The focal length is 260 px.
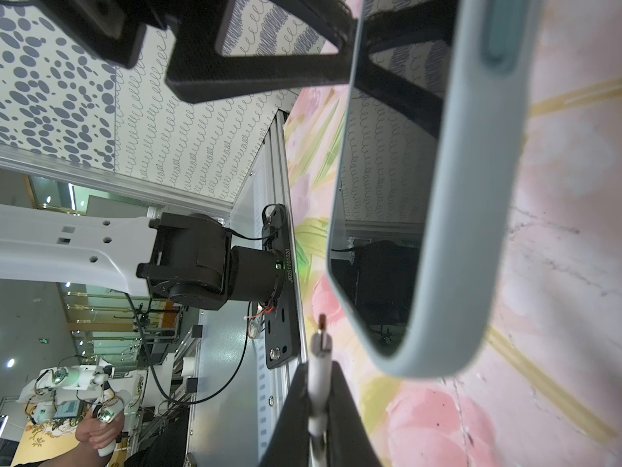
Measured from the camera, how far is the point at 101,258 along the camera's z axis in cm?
24.2

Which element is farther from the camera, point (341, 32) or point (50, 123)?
point (50, 123)

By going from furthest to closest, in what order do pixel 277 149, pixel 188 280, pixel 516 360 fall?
pixel 277 149
pixel 188 280
pixel 516 360

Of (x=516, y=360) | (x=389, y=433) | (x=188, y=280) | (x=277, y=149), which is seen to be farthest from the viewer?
(x=277, y=149)

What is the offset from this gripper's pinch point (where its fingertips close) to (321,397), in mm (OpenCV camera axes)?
(1, -6, -22)

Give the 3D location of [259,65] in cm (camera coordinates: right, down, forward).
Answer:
(-1.9, -5.8, 9.6)

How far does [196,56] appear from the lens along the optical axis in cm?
9.4

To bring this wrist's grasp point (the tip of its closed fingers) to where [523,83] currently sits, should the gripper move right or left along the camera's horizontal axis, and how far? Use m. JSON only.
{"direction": "right", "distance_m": 0.024}

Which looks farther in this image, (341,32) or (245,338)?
(245,338)

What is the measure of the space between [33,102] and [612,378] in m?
0.715

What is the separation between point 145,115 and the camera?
480 mm

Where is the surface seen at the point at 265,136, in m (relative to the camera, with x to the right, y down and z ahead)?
(-0.096, -0.191, 0.548)

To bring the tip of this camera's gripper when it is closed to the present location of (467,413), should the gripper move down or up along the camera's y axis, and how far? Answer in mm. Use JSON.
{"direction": "down", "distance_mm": 37}

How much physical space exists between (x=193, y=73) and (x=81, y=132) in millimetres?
566

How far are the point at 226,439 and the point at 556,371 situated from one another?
18.06 inches

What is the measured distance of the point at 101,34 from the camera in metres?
0.087

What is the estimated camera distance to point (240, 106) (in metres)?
0.487

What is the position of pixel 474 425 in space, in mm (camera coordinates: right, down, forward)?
(81, 89, 130)

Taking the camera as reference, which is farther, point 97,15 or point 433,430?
point 433,430

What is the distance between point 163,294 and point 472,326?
0.952 feet

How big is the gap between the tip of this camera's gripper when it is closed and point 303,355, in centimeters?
19.4

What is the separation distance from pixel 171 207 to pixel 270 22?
17.46 inches

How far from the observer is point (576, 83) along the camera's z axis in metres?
0.115

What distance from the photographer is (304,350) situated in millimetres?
276

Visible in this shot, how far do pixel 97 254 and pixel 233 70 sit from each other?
233mm

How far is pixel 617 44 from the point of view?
10.5 cm

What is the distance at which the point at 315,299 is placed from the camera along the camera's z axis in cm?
27.4
